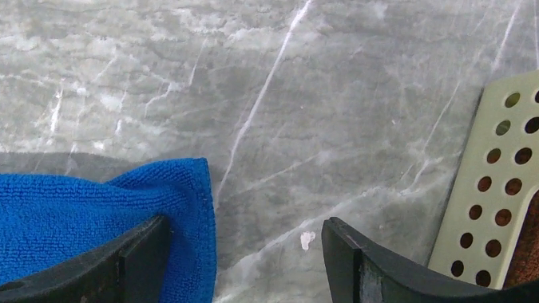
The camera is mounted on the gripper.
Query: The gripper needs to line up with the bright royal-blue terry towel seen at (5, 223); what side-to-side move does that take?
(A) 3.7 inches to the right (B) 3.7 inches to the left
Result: B
